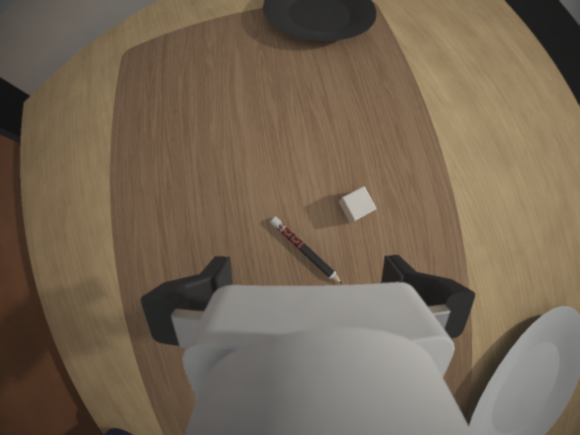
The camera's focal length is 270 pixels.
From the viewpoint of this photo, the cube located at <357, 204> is 0.228 m away.
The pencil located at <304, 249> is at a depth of 0.241 m.
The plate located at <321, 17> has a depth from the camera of 0.276 m.
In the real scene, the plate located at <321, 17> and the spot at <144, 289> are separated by 0.392 m, point to point.
